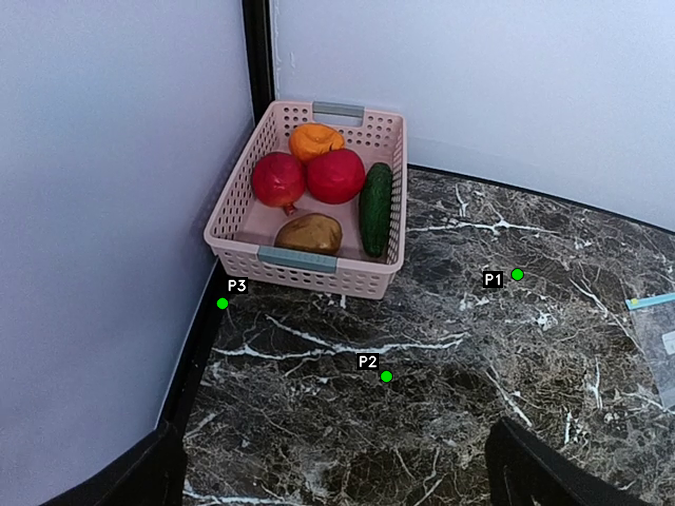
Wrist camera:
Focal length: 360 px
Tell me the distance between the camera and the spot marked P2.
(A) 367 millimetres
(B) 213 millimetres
(A)
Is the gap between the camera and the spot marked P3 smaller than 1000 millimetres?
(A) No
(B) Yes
(B)
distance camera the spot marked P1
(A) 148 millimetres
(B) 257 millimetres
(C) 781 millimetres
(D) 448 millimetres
(D)
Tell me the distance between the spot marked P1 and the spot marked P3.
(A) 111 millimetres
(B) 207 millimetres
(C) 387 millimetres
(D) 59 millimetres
(C)
